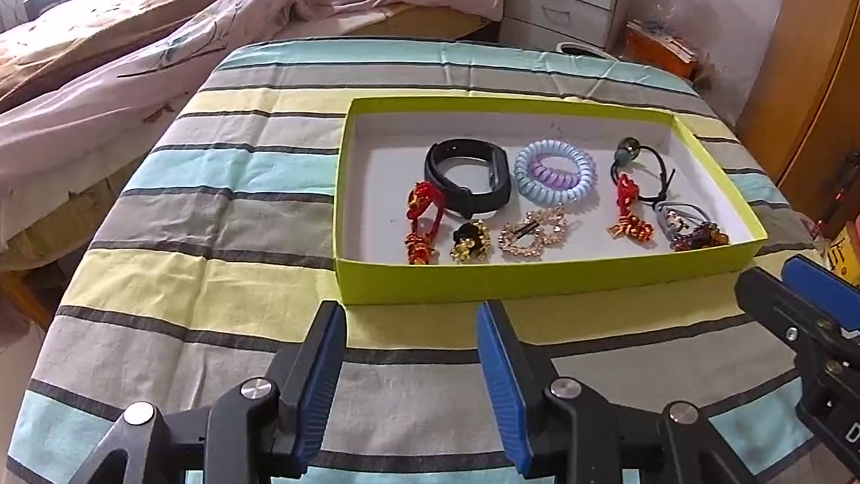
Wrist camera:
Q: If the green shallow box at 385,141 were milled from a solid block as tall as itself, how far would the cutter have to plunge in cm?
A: 2.9
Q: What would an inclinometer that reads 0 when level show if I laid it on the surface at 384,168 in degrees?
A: 2
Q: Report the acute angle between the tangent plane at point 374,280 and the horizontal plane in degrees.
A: 89
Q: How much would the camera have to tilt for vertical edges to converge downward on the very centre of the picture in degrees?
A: 41
